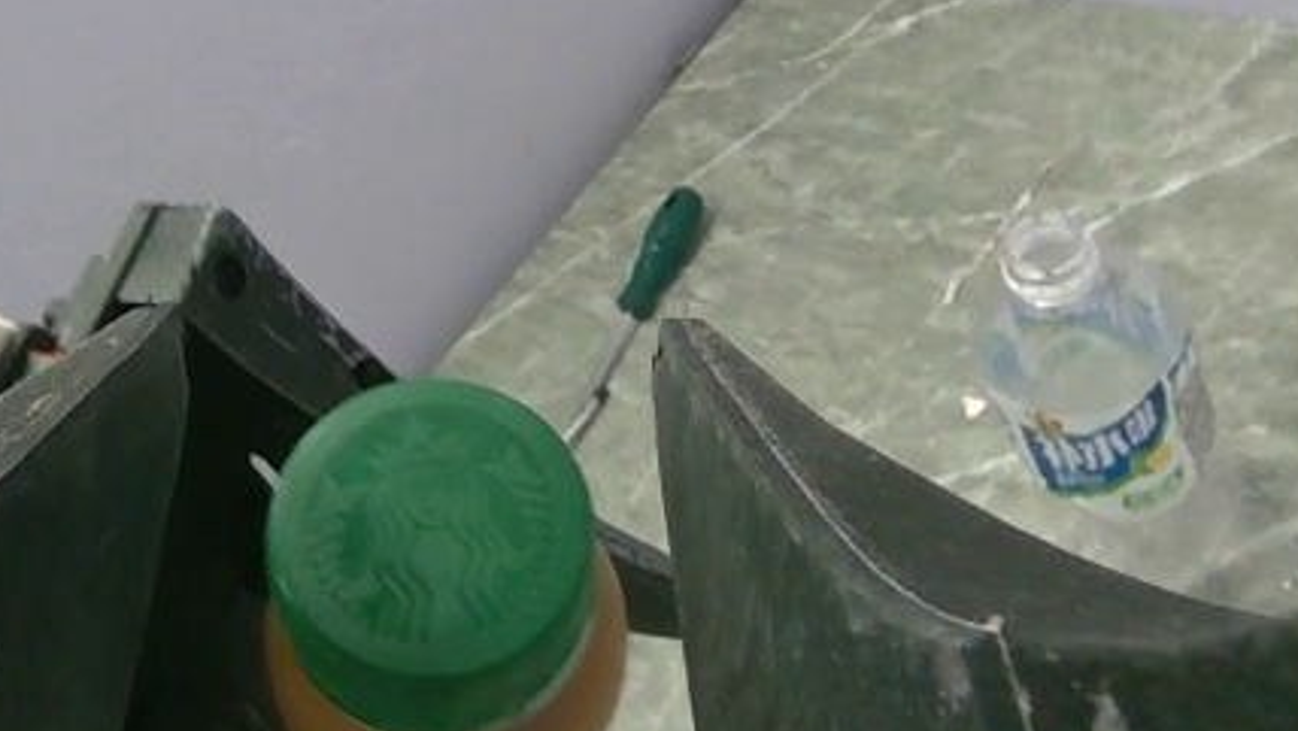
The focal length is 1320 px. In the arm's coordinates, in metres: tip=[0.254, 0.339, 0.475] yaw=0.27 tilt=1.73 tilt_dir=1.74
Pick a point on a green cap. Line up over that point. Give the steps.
Green cap: pixel (426, 544)
Going straight down, the gripper lands at: (604, 551)
Offset right in the picture ≈ -0.012 m
Offset up in the picture ≈ -0.009 m
Picture right, in the arm's axes = (cos(yaw), sin(yaw)) = (cos(0.27), sin(0.27)) = (0.964, 0.267)
Picture up, in the arm's axes = (-sin(yaw), cos(yaw)) = (-0.267, 0.964)
Move = offset right × picture right + offset up × picture up = -0.012 × (0.964, 0.267) + (-0.009) × (-0.267, 0.964) = (-0.009, -0.012) m
Goal = tip + move = (0.254, 0.339) + (-0.009, -0.012) = (0.245, 0.327) m
Distance to move = √((-0.009)² + (-0.012)²) = 0.015 m
Lined up to begin with (within 0.02 m)? 0.015 < 0.02, so yes
